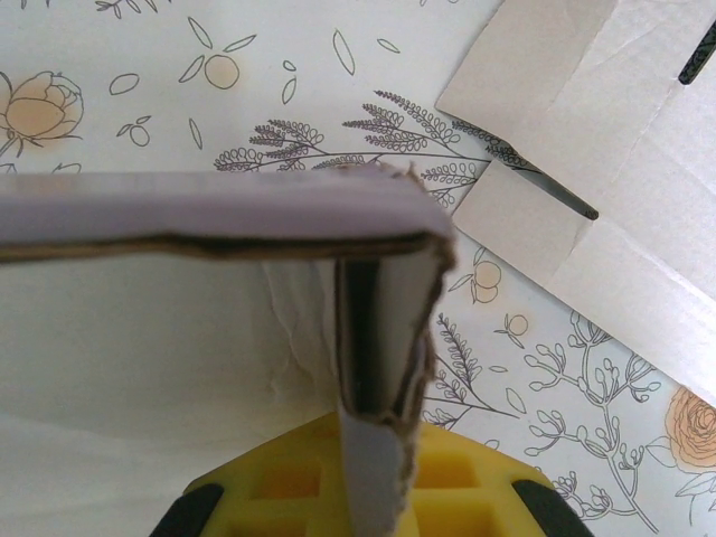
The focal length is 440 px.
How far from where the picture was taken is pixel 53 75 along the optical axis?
0.369 ft

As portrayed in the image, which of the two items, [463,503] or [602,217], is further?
[602,217]

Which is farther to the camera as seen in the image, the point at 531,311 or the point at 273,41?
the point at 531,311

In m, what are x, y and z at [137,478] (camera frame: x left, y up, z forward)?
(0.063, -0.059, 0.121)

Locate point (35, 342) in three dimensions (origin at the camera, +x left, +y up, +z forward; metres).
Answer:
(0.085, -0.019, 0.113)

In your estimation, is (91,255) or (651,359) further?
(651,359)

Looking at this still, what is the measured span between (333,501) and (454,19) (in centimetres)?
13.4

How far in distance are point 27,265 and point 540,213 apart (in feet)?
0.465

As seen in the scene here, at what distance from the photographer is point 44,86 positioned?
0.112 metres

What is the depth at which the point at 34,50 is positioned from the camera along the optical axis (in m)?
0.111

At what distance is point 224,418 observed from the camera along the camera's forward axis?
0.123 m

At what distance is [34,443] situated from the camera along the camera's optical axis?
4.52 inches

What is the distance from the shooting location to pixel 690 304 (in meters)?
0.137

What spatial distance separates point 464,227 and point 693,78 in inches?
3.07

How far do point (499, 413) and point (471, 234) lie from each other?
2.39 inches

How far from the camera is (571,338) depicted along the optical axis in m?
0.148

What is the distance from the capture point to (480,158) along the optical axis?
0.137 m
